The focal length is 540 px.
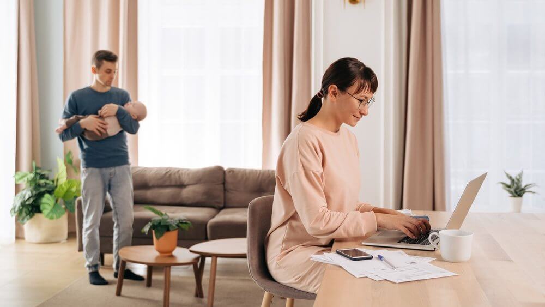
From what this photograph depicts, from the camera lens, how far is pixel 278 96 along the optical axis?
467cm

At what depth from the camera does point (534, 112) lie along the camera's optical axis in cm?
441

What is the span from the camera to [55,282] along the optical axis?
3.54m

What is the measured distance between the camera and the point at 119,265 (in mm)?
3531

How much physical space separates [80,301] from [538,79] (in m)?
3.80

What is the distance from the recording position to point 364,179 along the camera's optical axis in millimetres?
4562

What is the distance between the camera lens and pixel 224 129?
4.94 metres

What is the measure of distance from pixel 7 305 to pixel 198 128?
92.1 inches

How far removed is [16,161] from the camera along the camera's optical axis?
492 centimetres

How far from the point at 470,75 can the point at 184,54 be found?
2.50 metres

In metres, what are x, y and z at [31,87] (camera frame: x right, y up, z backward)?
(-2.21, 0.60, -4.95)

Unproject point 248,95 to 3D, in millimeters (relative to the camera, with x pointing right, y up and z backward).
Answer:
(-215, 529, -4902)

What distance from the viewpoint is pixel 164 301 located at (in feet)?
9.80

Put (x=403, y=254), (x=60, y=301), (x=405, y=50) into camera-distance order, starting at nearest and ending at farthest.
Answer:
(x=403, y=254) → (x=60, y=301) → (x=405, y=50)

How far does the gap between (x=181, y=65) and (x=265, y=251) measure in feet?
11.0

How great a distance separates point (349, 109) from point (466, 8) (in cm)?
311

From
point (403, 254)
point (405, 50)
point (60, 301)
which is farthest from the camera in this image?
point (405, 50)

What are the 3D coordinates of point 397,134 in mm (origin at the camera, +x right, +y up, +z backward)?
(1054, 161, -4555)

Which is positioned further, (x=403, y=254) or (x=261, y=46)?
(x=261, y=46)

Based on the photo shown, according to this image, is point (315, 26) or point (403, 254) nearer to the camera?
point (403, 254)

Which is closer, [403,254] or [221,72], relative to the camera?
[403,254]

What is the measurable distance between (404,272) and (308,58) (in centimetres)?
354

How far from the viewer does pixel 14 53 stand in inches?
190
